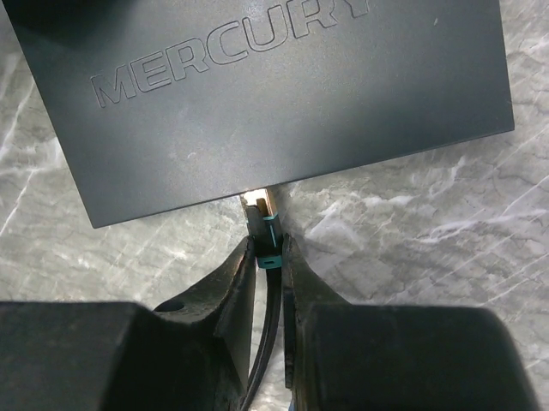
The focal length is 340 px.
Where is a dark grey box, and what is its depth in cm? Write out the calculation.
Pixel: (184, 103)
Opposite edges: (49, 113), (511, 113)
Apparent span = 511 - 49 = 462 px
True span ≈ 16.4 cm
Distance = focal length * true span / apparent span = 340 * 16.4 / 462 = 12.1 cm
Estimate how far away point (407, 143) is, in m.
0.110
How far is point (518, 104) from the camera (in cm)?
11.8
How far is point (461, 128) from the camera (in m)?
0.106
